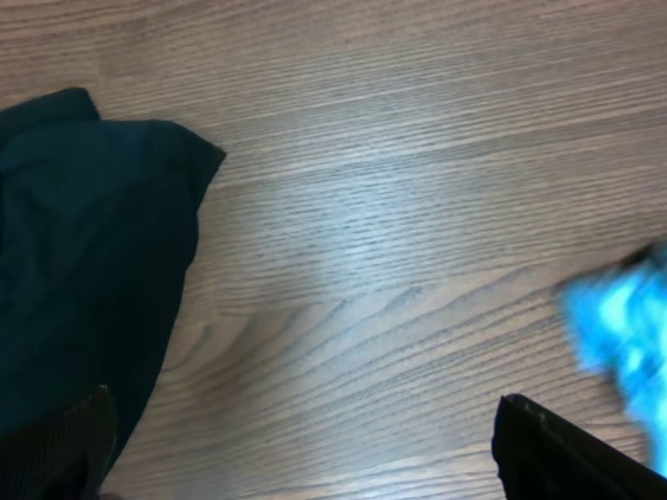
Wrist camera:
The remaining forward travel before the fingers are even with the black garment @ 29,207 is 19.4 centimetres.
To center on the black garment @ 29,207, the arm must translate left.
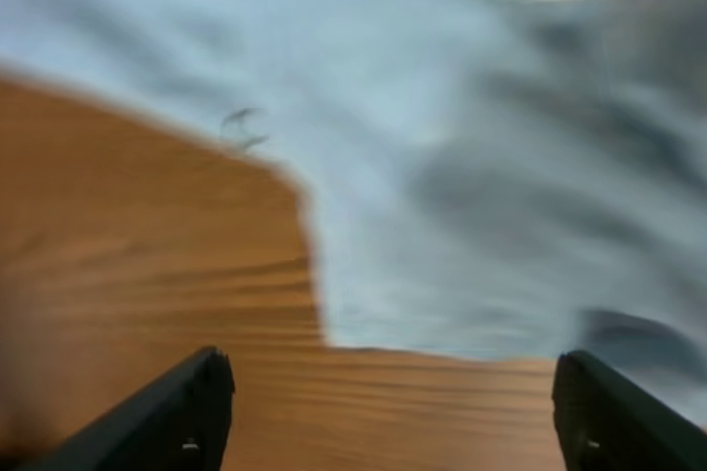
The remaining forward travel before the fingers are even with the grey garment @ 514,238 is 9.1 centimetres.
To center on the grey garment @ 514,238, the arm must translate right.
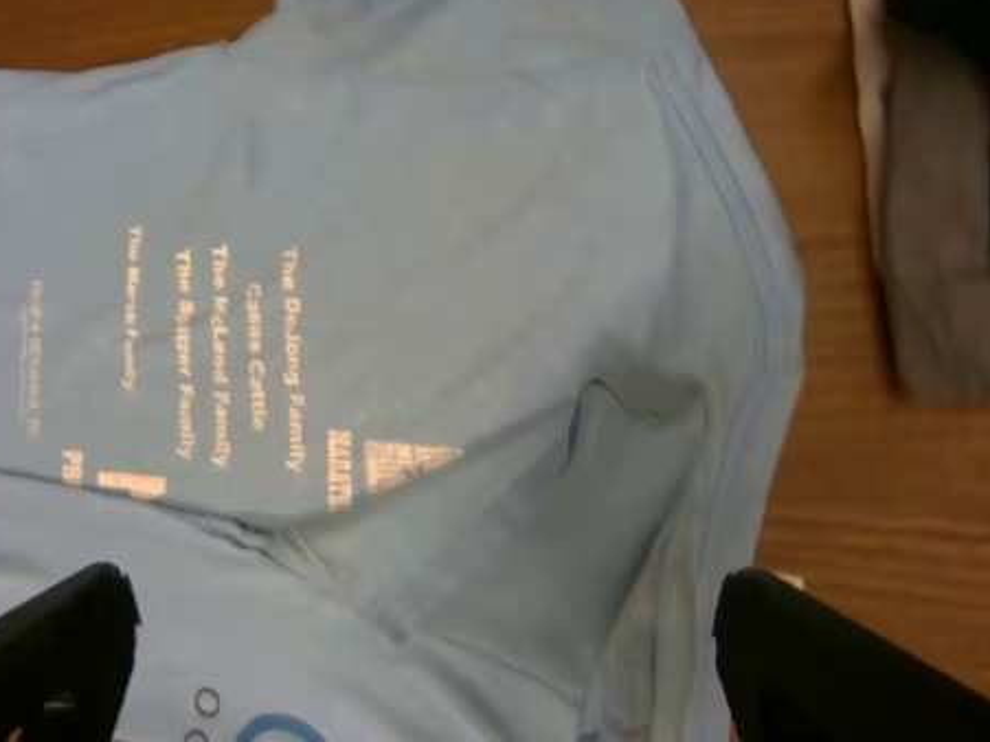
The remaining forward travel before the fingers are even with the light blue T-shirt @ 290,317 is 25.9 centimetres.
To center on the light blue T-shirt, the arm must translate left.
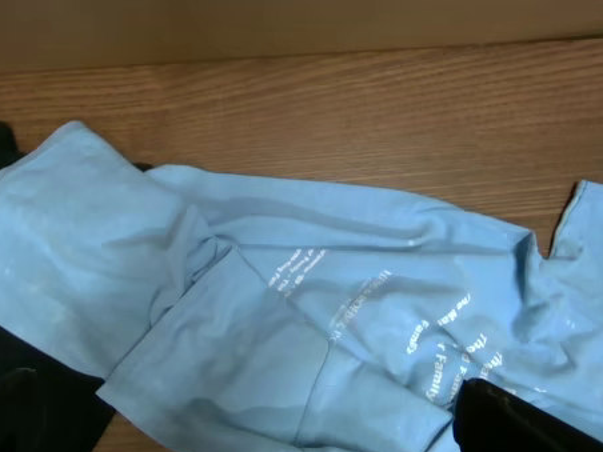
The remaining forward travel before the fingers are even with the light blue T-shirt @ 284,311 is 22.9 centimetres.
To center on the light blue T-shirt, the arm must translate right.
